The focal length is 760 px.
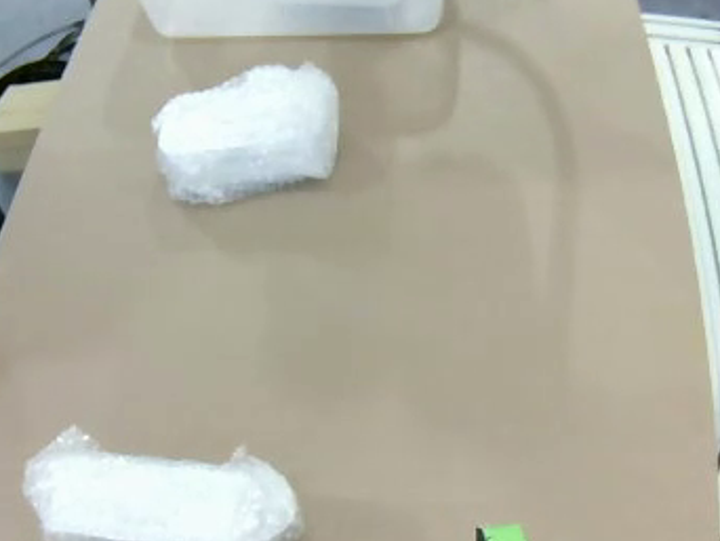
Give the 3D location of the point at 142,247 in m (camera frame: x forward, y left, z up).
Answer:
(0.619, 0.180, 0.021)

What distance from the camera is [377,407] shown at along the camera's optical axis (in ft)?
1.736

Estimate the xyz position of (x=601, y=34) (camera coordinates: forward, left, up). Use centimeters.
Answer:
(72.4, -24.5, 23.8)

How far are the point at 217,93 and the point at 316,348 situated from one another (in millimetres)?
233

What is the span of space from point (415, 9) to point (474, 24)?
0.247 feet

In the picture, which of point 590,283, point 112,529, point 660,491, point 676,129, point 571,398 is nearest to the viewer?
point 112,529

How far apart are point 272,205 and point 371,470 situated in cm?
24.2

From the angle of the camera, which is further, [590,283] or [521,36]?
[521,36]

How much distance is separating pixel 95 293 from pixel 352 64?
12.73 inches

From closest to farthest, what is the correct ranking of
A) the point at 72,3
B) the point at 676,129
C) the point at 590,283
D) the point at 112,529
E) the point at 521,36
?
1. the point at 112,529
2. the point at 590,283
3. the point at 521,36
4. the point at 676,129
5. the point at 72,3

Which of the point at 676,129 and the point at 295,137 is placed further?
the point at 676,129

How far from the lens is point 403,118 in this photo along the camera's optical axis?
2.213 ft

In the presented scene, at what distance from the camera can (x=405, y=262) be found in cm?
59.3

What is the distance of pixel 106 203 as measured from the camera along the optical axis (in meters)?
0.648

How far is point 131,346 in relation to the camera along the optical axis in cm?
56.8

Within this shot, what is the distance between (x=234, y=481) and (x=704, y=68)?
2.578 feet

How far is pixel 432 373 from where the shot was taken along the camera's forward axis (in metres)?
0.540

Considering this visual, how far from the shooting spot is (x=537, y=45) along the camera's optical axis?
71.8 cm

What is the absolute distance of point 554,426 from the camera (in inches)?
20.22

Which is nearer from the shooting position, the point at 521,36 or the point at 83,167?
the point at 83,167

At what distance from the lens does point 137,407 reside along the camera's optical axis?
0.540 metres

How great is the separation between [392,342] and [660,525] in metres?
0.231

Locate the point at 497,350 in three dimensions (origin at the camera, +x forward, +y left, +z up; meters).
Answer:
(0.548, -0.101, -0.056)
